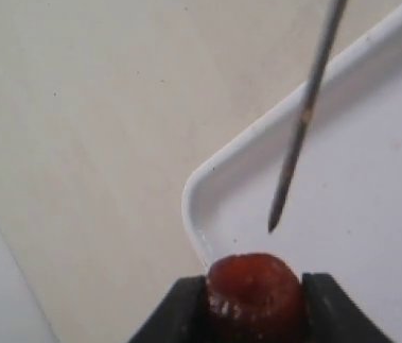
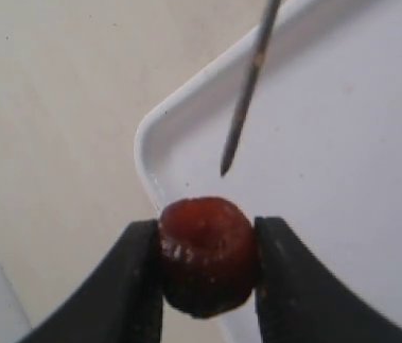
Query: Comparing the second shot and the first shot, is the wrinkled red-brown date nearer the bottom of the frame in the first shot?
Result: yes
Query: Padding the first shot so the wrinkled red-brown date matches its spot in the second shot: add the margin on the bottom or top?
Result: bottom
